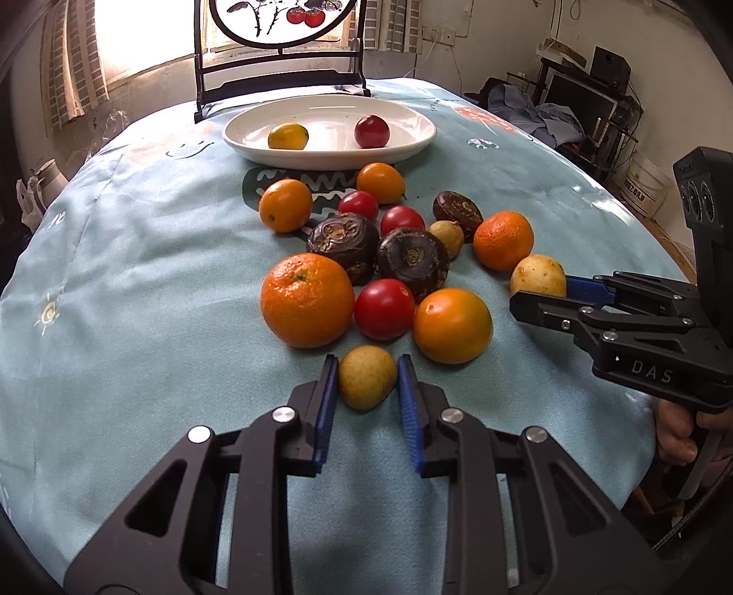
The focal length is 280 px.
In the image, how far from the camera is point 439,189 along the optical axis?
249 mm

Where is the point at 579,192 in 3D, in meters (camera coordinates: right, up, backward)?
(0.313, 0.145, -0.308)

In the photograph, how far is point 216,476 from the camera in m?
0.057

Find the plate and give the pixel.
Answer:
(412, 137)

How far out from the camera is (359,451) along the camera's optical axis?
0.341 feet

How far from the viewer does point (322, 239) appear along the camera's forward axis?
0.162 metres

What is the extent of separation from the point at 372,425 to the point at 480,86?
5.466ft

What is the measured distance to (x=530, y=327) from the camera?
0.152m

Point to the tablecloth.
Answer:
(138, 275)

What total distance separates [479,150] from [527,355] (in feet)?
0.966

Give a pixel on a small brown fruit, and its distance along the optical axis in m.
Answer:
(367, 375), 0.108 m

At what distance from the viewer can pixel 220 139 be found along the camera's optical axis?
0.313m

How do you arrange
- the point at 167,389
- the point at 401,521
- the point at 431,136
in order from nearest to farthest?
the point at 401,521, the point at 167,389, the point at 431,136

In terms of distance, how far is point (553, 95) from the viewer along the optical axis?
3.310 ft

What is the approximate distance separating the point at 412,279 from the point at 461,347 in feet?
0.152

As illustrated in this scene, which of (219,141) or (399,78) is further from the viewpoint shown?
(399,78)

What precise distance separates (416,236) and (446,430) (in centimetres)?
11.2

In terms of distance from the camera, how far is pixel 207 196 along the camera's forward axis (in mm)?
217

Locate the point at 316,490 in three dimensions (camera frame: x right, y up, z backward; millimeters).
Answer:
(-20, -81, -91)

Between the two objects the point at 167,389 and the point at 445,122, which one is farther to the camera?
the point at 445,122
